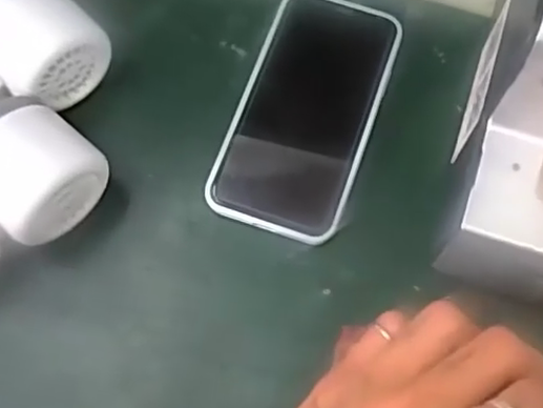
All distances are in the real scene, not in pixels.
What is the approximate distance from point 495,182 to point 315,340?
126mm

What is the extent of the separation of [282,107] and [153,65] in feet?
0.260

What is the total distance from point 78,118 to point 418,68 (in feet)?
0.640

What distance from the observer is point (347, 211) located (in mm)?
374

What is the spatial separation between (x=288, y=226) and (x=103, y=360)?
114 mm

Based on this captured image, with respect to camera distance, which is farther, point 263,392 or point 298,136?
point 298,136

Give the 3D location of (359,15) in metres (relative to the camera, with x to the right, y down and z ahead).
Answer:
(0.052, -0.110, 0.396)

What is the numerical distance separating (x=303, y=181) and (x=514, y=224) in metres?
0.124

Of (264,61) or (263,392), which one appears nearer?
(263,392)

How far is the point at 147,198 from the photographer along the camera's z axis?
0.379 metres

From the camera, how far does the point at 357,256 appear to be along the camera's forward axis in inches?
14.56

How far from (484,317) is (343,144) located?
12.1cm

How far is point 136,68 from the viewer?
40.4 cm

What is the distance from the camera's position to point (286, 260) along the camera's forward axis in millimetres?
364

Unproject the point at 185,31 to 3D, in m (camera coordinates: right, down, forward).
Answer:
(-0.050, -0.102, 0.411)

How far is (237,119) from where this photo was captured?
0.389 metres

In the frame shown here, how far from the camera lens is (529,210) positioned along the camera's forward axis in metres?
0.293

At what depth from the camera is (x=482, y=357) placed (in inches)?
10.50

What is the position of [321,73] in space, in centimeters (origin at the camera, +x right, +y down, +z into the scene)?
(2.9, -7.5, 39.3)

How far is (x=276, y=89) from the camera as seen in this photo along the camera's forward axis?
0.394 m
